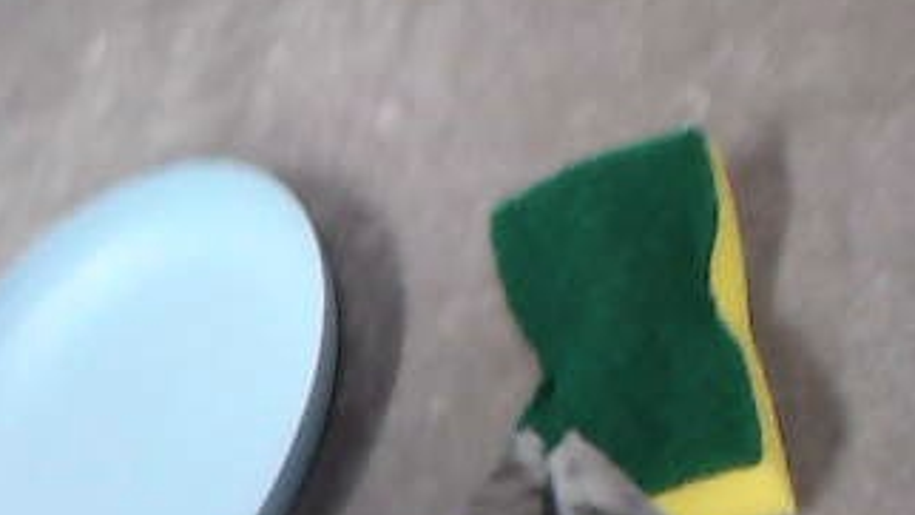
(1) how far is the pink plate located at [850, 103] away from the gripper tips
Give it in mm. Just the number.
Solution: not in the image
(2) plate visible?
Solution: yes
